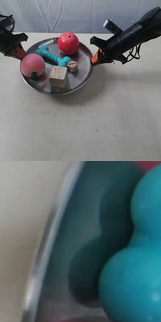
How much more distant than the spot at pixel <85, 254> is the spot at pixel <3, 227>? Use a full sentence. The distance from the camera to the spot at pixel <3, 227> exceeds that to the spot at pixel <85, 254> by 0.057 m.
Estimate the distance between the camera and the spot at pixel <125, 175>. Use a full sentence. The spot at pixel <125, 175> is at a depth of 0.147 m.
depth from camera for the spot at pixel <79, 224>
Use a full sentence. The depth of the spot at pixel <79, 224> is 0.138 m.
Along the viewing direction, how far away is the spot at pixel <149, 185>? Use a full sentence. From the viewpoint of this photo, the spot at pixel <149, 185> is 0.138 m away.
